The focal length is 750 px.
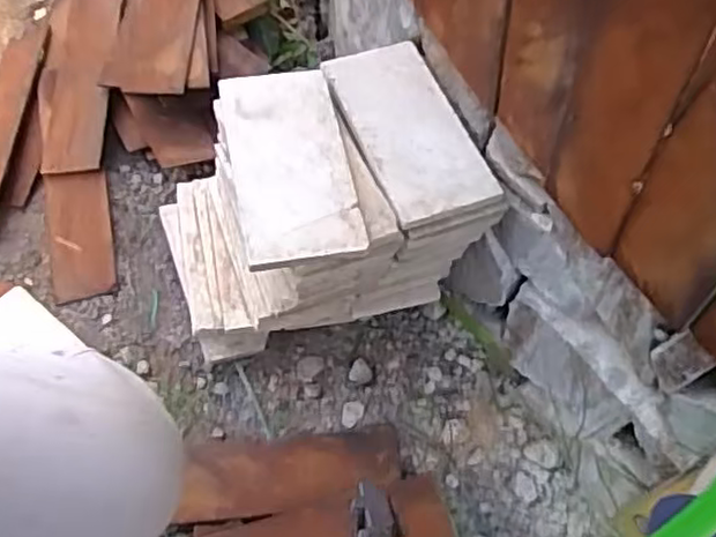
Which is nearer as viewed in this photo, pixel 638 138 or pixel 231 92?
pixel 638 138

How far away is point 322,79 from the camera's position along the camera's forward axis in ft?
2.301

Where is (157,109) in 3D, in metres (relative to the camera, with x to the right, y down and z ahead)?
(-0.255, -0.203, 0.934)

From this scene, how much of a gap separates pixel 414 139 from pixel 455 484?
0.355 m

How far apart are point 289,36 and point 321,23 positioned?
0.362ft

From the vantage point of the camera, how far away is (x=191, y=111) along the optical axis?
92.5cm

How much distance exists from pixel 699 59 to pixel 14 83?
902 millimetres

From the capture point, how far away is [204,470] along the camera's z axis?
770mm

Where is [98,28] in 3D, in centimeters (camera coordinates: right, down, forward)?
(-36.3, -33.6, 101.9)

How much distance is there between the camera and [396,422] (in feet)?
2.636

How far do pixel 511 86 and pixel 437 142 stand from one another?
0.369 ft

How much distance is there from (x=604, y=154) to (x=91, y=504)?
0.393 m

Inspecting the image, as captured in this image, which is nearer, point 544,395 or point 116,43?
point 544,395

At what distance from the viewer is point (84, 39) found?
1.003 metres

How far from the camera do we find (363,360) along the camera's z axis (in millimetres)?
832

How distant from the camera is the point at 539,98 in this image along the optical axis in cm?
56.3

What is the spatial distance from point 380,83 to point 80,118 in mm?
474

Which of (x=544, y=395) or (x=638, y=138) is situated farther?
(x=544, y=395)

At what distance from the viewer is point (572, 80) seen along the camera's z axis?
521 mm

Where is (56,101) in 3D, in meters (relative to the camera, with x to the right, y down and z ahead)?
(-0.409, -0.227, 0.985)

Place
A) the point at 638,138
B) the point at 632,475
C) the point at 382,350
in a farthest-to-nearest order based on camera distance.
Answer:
1. the point at 382,350
2. the point at 632,475
3. the point at 638,138

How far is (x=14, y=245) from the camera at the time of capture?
91.1 centimetres

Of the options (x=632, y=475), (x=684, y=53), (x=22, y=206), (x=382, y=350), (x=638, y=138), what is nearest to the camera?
(x=684, y=53)
